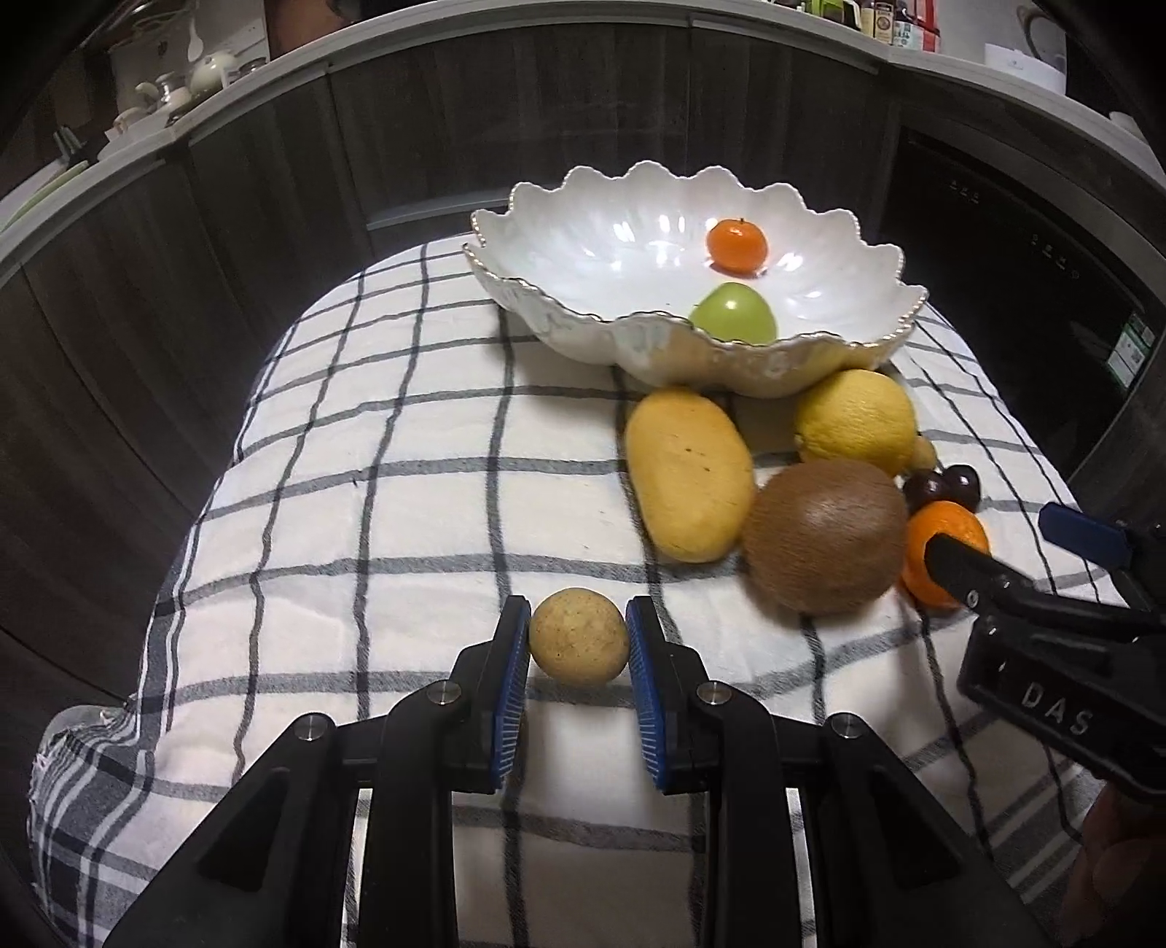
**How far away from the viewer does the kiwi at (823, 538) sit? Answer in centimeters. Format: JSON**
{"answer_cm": 12.7}

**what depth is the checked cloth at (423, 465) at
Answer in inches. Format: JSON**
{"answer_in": 8.2}

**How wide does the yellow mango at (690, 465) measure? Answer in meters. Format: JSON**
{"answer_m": 0.047}

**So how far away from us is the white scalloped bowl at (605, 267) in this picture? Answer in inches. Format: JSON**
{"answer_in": 12.1}

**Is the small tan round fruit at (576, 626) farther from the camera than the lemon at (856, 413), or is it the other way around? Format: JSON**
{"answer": "lemon"}

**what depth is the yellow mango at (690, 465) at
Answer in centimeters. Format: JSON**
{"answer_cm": 16.2}

